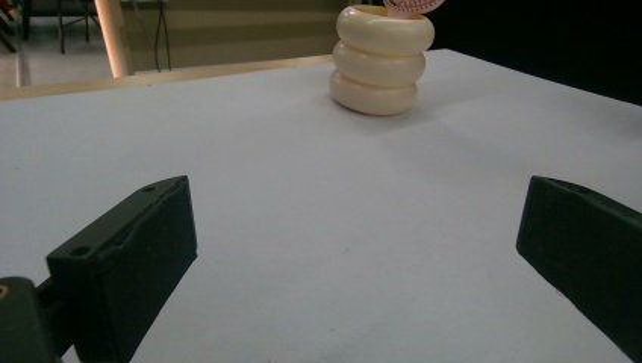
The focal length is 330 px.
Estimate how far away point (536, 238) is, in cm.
8.8
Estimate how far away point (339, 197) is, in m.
0.242
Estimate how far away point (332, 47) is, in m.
1.779
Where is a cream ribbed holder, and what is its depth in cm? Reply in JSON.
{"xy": [383, 43], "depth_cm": 31.9}
